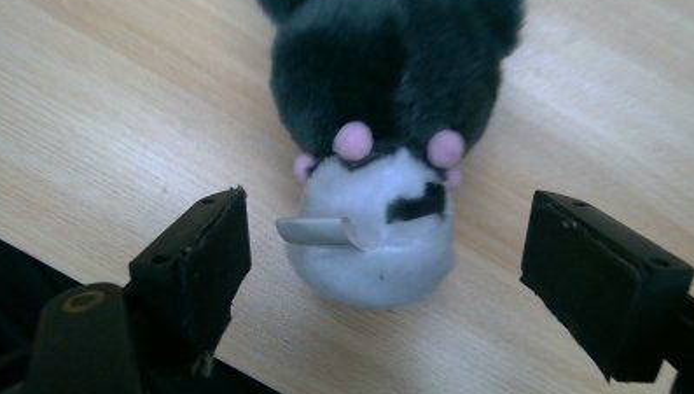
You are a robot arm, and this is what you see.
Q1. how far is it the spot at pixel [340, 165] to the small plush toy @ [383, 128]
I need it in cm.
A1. distance from the spot at pixel [340, 165] to the small plush toy @ [383, 128] is roughly 1.6 cm

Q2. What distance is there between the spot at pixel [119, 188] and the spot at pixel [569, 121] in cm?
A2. The distance separating the spot at pixel [119, 188] and the spot at pixel [569, 121] is roughly 18.2 cm.

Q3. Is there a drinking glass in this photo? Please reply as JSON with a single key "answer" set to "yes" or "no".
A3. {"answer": "no"}

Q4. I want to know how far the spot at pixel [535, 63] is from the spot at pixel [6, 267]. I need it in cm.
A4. The actual distance between the spot at pixel [535, 63] and the spot at pixel [6, 267] is close to 23.5 cm.

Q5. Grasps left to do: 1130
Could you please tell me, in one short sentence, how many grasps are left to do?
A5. There are 1130 grasps left to do.

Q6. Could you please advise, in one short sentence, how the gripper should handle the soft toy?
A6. Please close the jaws gently around the toy so that its soft body isn't squashed too hard.

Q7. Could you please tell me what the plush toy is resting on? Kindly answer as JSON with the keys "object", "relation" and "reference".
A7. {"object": "plush toy", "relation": "on", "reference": "light wood-grain surface"}

